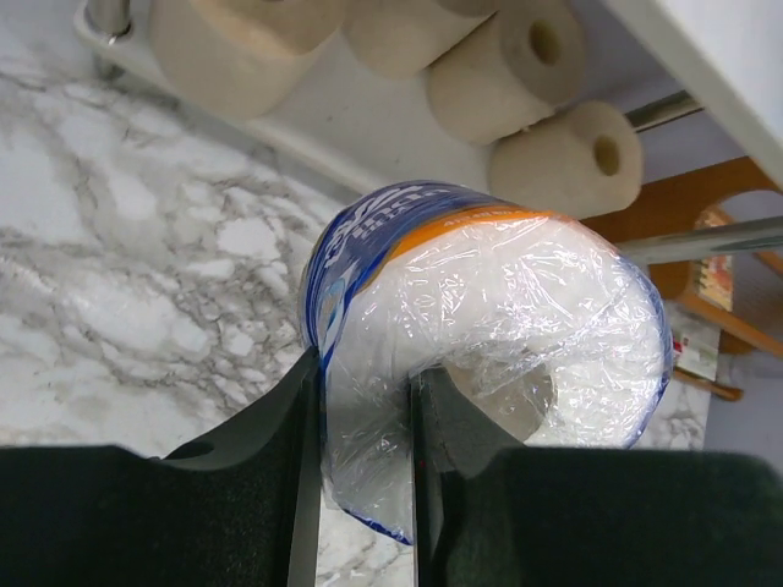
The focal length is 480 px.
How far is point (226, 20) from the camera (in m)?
0.279
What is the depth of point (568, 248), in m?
0.123
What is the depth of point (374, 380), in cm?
11.7
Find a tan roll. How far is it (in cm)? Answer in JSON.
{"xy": [575, 165], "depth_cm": 43.5}
